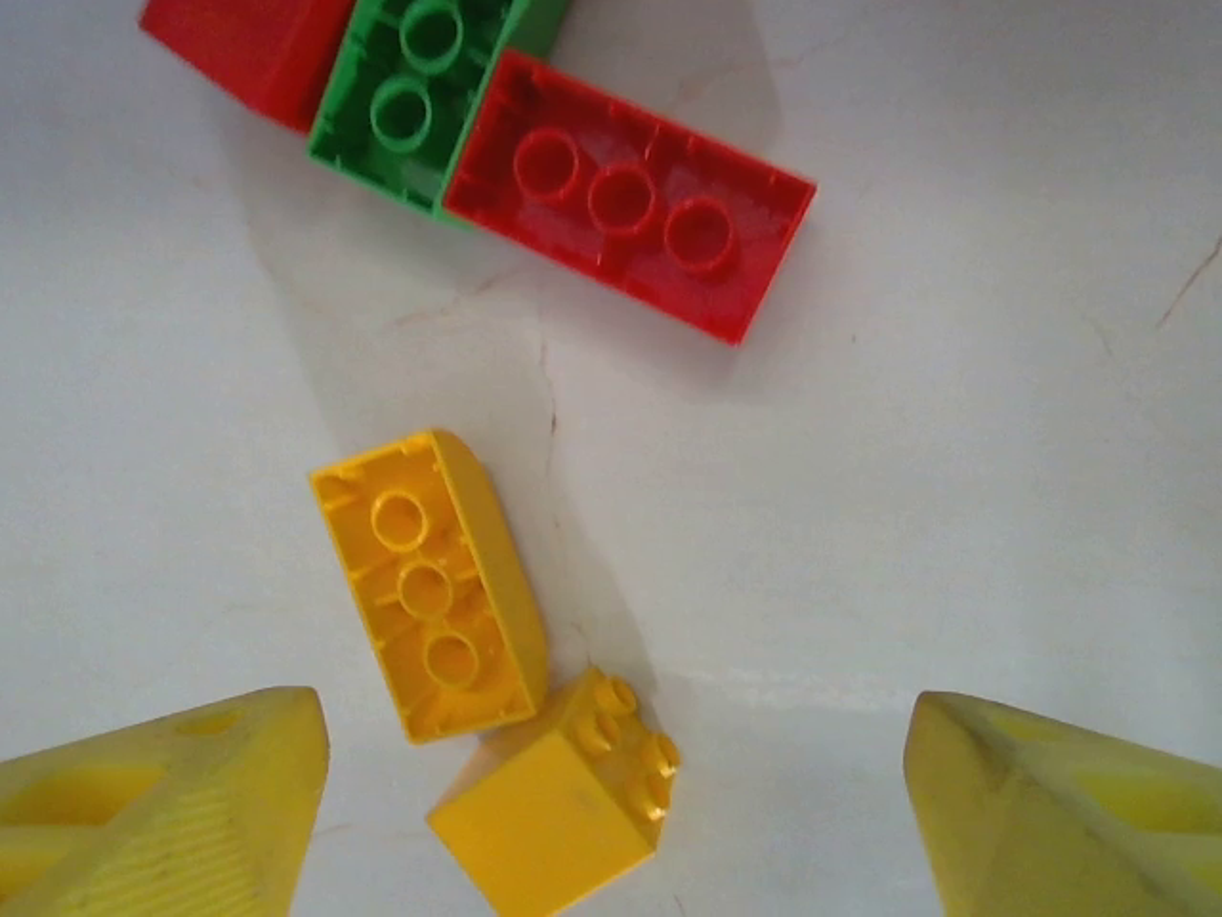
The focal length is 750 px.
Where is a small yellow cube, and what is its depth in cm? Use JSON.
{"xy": [554, 793], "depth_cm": 14.7}
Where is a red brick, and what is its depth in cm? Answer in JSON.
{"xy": [629, 199], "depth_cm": 14.1}
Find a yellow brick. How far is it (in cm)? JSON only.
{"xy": [430, 581], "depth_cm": 16.2}
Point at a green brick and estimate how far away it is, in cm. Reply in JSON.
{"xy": [419, 86], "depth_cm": 14.4}
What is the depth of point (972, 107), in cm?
14.3
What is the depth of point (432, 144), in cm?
14.7
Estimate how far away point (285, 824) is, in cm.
8.4
